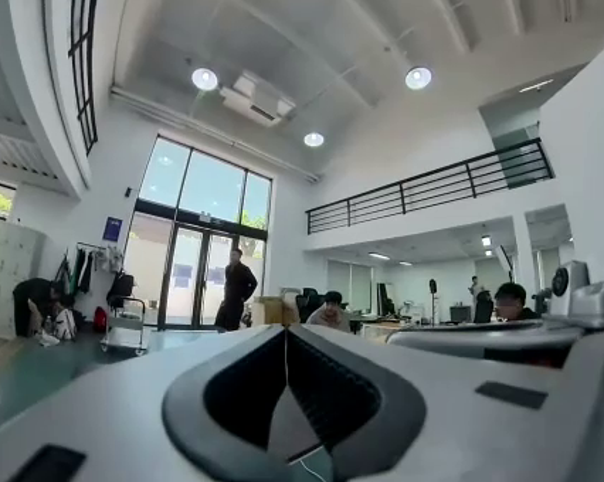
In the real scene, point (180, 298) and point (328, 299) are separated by 3.6 m, point to point.
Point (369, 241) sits 5.2 m from the camera.
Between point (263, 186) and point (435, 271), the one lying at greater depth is point (435, 271).
